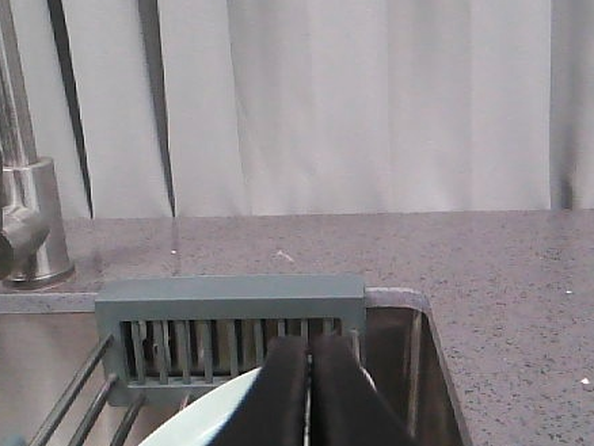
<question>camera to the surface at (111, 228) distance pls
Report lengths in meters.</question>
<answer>0.65 meters</answer>
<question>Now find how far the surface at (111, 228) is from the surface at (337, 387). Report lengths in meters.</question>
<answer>0.58 meters</answer>
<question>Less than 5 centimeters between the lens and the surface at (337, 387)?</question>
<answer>No</answer>
